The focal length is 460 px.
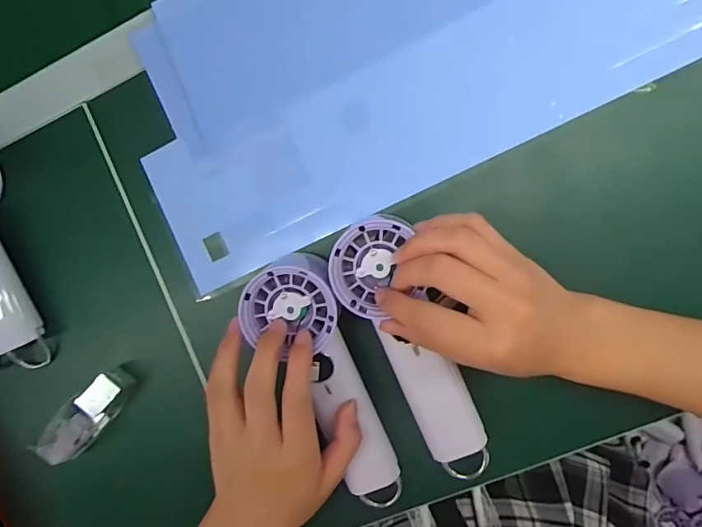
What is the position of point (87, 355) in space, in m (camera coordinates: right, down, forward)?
(-0.237, 0.083, 0.418)

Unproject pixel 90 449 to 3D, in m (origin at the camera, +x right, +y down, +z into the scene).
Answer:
(-0.212, 0.151, 0.377)

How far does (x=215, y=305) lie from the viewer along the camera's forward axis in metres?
0.37

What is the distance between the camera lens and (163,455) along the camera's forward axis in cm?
42.9

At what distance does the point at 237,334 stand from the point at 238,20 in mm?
249

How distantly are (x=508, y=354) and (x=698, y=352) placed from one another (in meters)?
0.13

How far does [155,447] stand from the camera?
422 millimetres

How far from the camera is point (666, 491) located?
0.82m

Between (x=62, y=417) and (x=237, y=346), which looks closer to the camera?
(x=237, y=346)

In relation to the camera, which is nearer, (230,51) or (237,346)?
(237,346)

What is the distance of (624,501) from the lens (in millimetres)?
463

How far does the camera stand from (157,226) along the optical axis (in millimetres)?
372

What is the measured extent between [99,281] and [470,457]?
36.1 cm

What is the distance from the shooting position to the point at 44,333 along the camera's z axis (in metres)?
0.38

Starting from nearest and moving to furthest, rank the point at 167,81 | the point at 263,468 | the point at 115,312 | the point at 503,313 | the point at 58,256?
the point at 503,313
the point at 263,468
the point at 167,81
the point at 58,256
the point at 115,312

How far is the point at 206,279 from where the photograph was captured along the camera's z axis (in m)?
0.37

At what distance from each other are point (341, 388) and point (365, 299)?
0.224 ft

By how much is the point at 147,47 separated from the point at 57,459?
0.33 metres

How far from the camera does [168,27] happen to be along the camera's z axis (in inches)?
14.40

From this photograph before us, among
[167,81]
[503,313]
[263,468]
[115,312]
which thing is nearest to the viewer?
[503,313]

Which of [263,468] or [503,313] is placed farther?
[263,468]

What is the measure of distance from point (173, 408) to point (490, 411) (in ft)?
0.92

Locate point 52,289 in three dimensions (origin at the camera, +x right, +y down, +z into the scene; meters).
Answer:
(-0.257, 0.022, 0.399)
